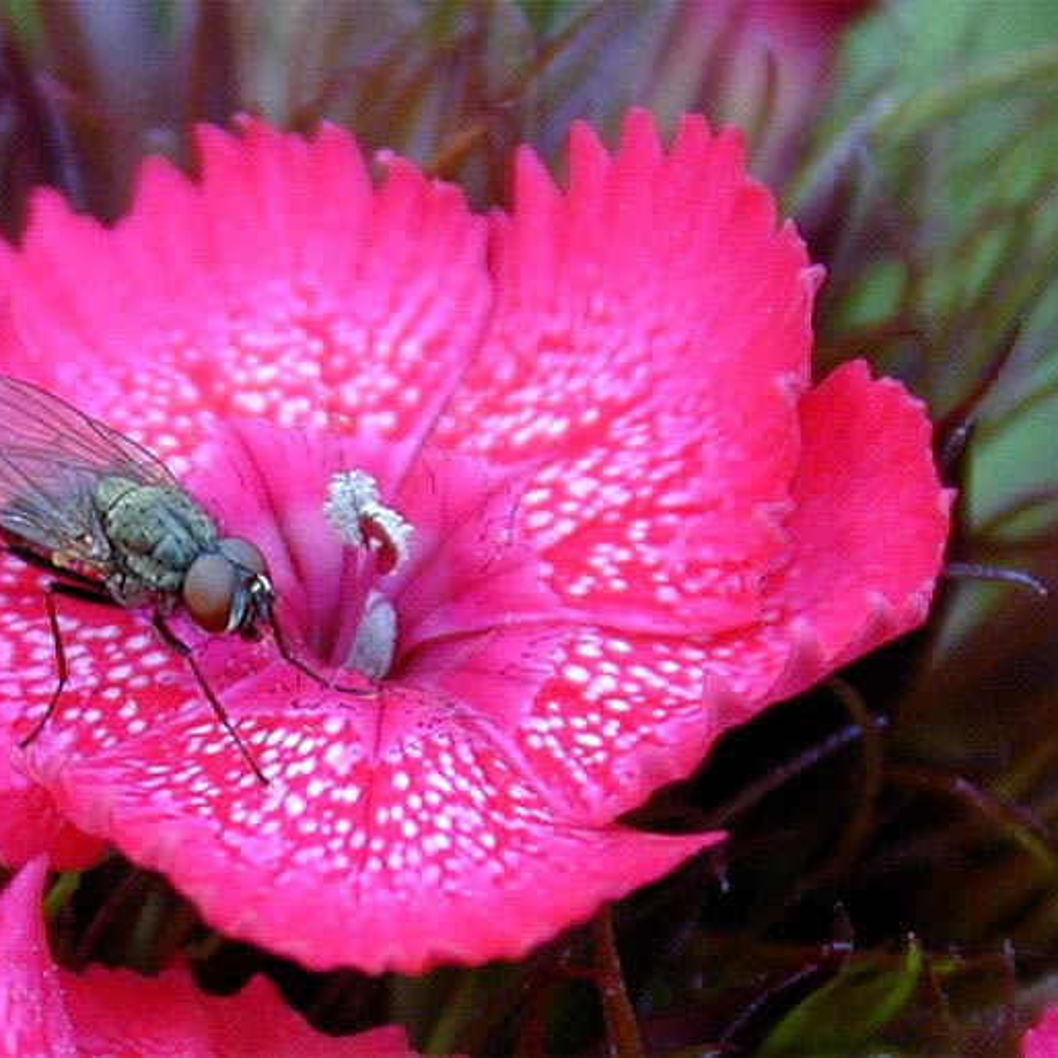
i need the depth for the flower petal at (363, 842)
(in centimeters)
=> 5.0 centimeters
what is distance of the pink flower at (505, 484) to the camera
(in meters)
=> 0.059 meters
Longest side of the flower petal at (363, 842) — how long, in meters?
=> 0.011 meters
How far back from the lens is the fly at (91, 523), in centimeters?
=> 5.4 centimeters
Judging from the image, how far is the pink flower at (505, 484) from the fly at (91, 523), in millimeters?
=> 9 millimeters
